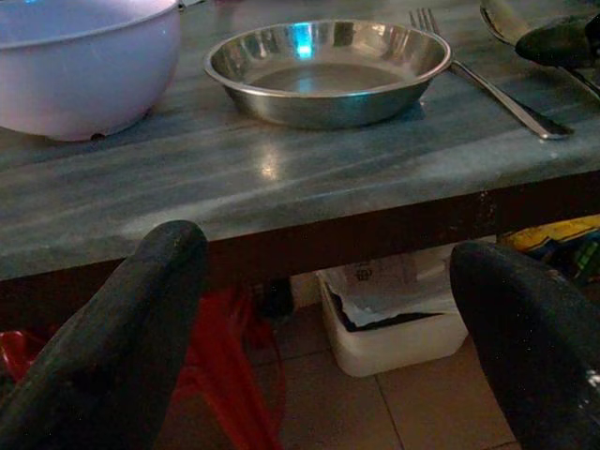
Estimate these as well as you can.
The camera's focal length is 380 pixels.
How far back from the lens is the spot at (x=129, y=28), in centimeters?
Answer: 18.8 centimetres.
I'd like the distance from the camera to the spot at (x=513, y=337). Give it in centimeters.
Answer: 7.5 centimetres.
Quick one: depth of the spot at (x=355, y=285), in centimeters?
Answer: 72.6 centimetres.
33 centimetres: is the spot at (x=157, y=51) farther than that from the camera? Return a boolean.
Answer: False
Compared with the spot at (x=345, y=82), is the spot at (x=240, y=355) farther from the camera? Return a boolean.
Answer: True
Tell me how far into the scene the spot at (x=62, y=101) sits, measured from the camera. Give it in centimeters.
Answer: 20.0 centimetres.
